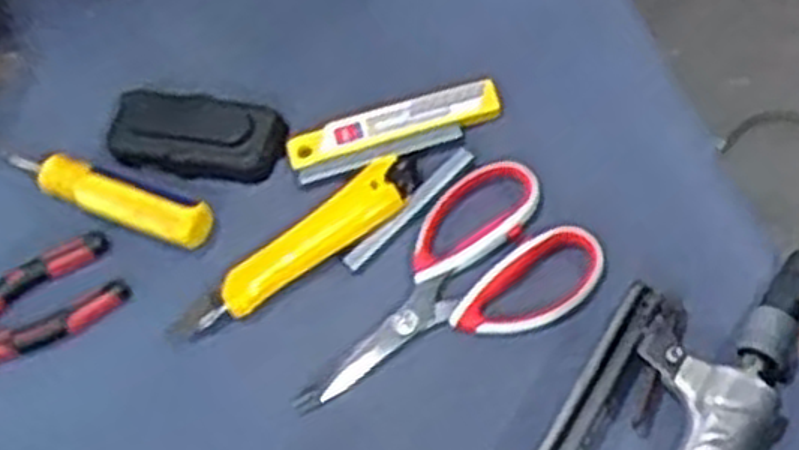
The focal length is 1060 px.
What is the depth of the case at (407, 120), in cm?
66.1
